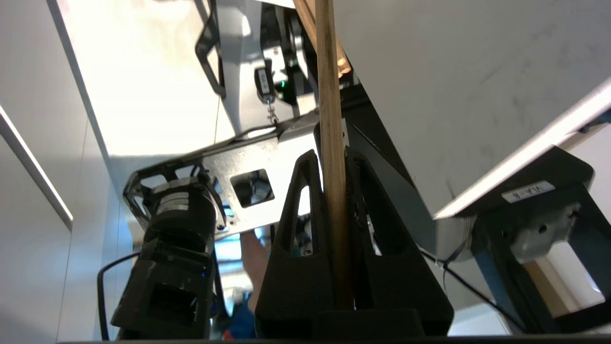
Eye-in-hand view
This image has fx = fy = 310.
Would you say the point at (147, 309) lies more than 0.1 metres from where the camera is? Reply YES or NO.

YES

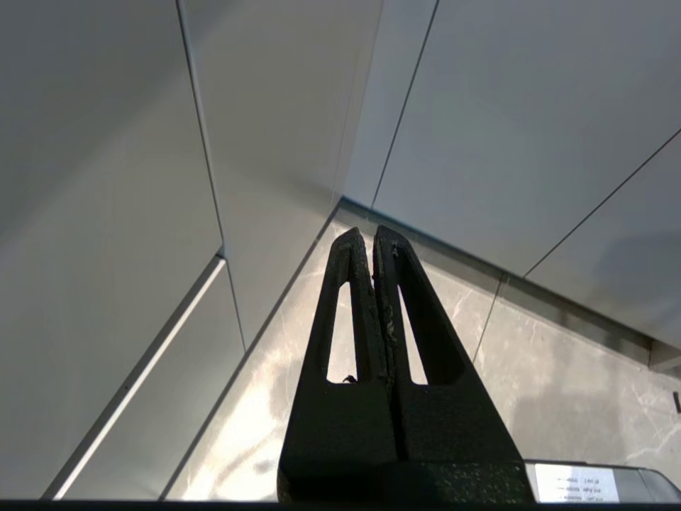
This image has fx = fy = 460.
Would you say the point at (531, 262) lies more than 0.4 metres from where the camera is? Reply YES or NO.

YES

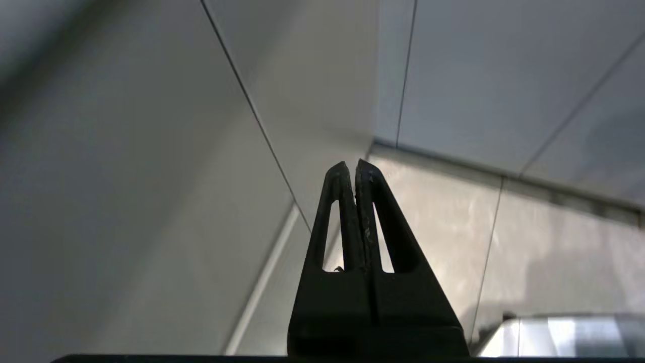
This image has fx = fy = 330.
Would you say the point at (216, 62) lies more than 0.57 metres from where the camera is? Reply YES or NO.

NO

